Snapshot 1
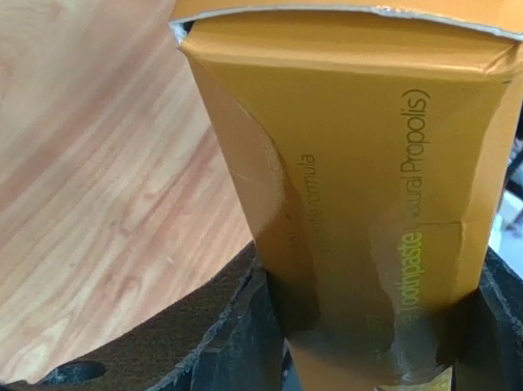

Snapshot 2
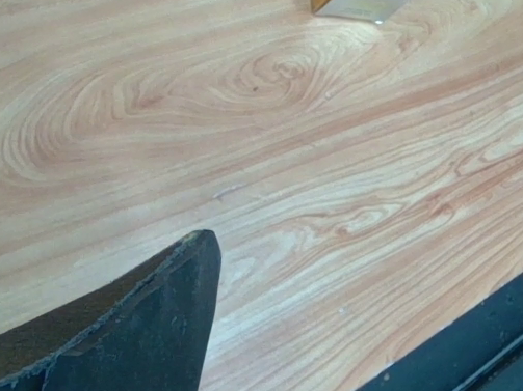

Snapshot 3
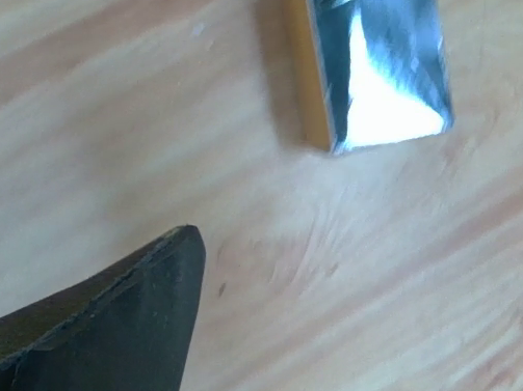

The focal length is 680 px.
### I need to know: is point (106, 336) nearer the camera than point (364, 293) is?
yes

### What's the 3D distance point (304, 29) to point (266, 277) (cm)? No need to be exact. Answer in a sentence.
From point (304, 29) to point (266, 277) it is 10 centimeters.

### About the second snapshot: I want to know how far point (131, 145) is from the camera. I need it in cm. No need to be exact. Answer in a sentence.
The distance from the camera to point (131, 145) comes out to 32 centimeters.

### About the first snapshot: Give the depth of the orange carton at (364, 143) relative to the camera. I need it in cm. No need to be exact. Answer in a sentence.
The estimated depth of the orange carton at (364, 143) from the camera is 8 centimeters.

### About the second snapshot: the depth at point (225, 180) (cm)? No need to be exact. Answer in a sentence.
The camera sees point (225, 180) at a depth of 34 centimeters.

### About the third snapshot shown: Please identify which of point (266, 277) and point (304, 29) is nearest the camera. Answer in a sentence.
Measured from the camera, the closer of point (266, 277) and point (304, 29) is point (304, 29).

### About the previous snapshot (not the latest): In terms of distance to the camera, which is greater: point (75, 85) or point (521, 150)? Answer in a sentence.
Out of point (75, 85) and point (521, 150), the one further from the camera is point (521, 150).

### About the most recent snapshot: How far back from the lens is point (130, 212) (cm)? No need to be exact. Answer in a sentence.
From the lens, point (130, 212) is about 26 centimeters away.

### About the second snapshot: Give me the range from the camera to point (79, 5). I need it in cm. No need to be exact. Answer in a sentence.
In camera coordinates, point (79, 5) has a depth of 33 centimeters.

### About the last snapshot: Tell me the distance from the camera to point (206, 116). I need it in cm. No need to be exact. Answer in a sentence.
The range from the camera to point (206, 116) is 26 centimeters.

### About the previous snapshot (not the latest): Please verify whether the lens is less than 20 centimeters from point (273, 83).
no

